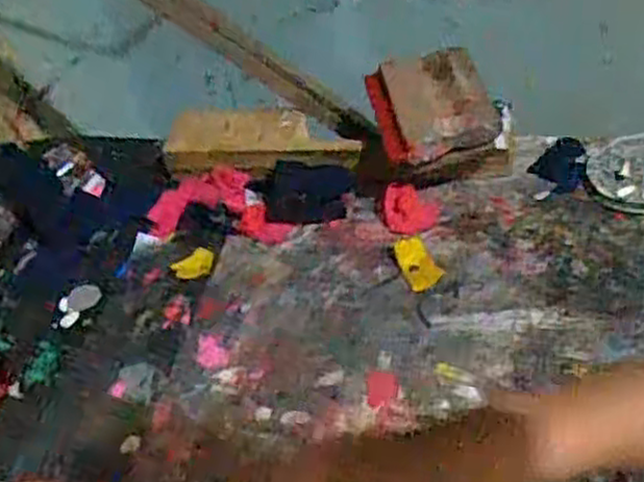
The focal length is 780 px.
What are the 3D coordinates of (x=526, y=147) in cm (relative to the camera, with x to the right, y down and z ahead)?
(19.5, -9.0, 72.4)

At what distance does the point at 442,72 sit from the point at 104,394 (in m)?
0.377

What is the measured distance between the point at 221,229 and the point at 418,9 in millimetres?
464

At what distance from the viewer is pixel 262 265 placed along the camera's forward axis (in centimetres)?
68.8

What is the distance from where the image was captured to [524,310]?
1.955 feet

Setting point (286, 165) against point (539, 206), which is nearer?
point (539, 206)

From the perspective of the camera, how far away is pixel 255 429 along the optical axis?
56.7 cm

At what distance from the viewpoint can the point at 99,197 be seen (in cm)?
76.5

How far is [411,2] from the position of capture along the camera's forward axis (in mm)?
994

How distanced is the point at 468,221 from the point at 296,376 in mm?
207

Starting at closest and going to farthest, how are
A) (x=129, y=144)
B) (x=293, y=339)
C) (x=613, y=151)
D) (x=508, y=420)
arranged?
(x=508, y=420)
(x=293, y=339)
(x=613, y=151)
(x=129, y=144)

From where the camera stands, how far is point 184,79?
1077mm

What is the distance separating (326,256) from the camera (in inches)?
26.93

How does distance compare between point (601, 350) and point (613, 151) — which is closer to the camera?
point (601, 350)

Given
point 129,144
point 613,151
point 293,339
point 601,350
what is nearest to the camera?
point 601,350

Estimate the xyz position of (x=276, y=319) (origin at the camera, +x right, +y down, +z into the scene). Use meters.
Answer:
(-0.035, 0.062, 0.640)

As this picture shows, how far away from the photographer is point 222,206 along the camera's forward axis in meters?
0.737

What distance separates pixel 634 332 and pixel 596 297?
0.139 ft

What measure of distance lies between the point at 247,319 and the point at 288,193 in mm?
144

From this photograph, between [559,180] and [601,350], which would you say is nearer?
[601,350]

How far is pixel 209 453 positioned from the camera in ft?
1.844

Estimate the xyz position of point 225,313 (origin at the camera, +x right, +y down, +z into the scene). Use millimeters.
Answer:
(-77, 59, 653)

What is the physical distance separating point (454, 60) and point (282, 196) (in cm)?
20.3
